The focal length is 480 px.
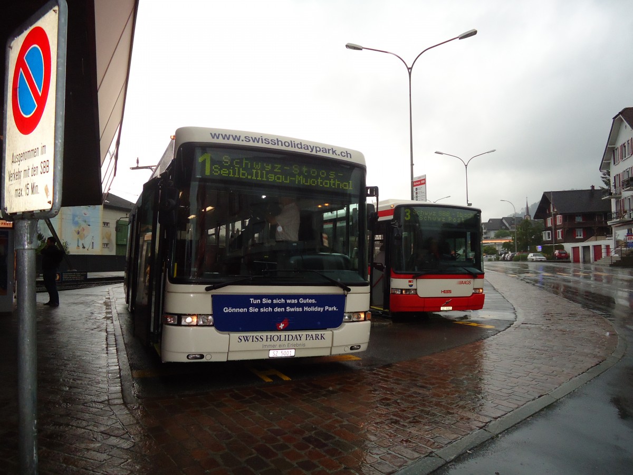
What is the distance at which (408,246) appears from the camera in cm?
1098

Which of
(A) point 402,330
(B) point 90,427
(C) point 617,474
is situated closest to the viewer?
(C) point 617,474

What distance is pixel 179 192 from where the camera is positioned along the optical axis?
5.49 m

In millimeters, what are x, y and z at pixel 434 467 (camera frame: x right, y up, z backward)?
(900, -1754, -3646)

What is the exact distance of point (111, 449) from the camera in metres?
3.84

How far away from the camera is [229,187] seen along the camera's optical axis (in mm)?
5637

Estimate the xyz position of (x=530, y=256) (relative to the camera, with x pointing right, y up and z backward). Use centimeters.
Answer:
(3107, -271, -6919)

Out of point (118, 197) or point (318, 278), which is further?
point (118, 197)

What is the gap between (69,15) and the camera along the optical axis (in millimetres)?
5602

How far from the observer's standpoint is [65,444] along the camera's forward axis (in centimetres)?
390

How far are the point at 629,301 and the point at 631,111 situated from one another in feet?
164

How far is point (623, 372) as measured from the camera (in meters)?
6.57

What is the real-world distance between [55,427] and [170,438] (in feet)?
3.61

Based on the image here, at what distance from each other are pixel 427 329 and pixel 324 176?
577 cm

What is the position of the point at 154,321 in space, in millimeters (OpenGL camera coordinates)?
(-2106, -1092, -6199)

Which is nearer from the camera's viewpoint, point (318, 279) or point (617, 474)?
point (617, 474)

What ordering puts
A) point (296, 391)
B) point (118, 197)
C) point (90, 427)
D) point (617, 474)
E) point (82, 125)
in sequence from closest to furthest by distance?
point (617, 474) → point (90, 427) → point (296, 391) → point (82, 125) → point (118, 197)

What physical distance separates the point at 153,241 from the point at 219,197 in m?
1.88

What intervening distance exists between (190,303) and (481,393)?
3.50 meters

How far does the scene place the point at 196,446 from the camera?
3906 mm

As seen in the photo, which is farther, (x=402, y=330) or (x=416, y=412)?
(x=402, y=330)

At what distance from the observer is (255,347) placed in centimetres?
561

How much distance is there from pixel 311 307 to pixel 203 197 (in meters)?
1.87
